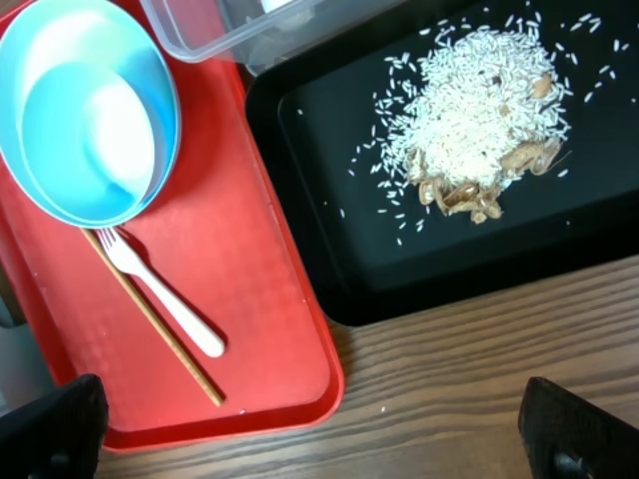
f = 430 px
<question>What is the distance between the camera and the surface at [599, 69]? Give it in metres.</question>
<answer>0.267 metres</answer>
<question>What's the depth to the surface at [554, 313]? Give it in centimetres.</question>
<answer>31.0 centimetres</answer>
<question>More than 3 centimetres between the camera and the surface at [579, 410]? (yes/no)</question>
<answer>yes</answer>
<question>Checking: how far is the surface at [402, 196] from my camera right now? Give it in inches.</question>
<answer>12.4 inches</answer>
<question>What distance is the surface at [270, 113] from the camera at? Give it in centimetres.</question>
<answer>31.6 centimetres</answer>
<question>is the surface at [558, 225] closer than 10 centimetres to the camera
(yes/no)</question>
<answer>no</answer>
